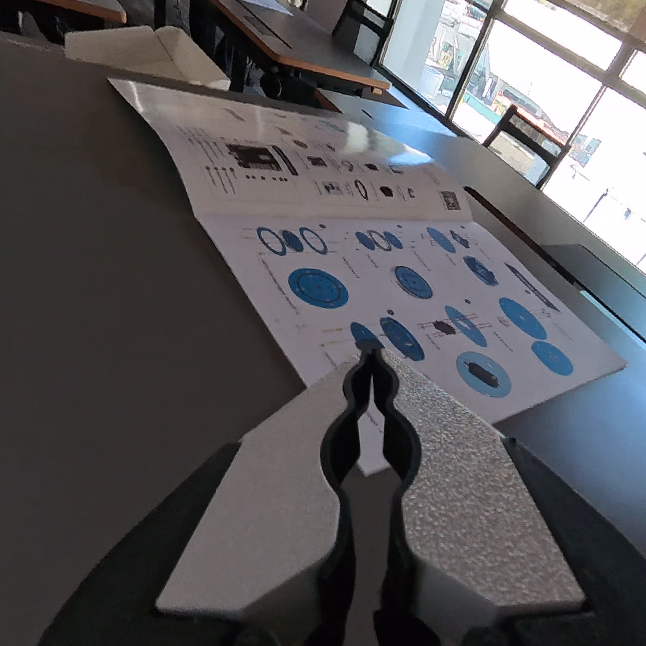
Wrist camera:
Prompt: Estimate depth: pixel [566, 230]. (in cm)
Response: The distance between the lens and pixel [566, 230] is 55.9 cm.

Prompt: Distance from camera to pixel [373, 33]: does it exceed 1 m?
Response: yes

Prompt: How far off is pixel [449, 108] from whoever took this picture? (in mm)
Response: Seen from the camera, pixel [449, 108] lies at a depth of 4361 mm.

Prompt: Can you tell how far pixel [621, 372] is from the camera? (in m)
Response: The z-distance from the camera to pixel [621, 372] is 0.334 m.

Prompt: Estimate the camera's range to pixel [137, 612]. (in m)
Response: Along the camera's viewing axis, pixel [137, 612] is 0.061 m out.

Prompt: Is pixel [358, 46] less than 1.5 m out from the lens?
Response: no

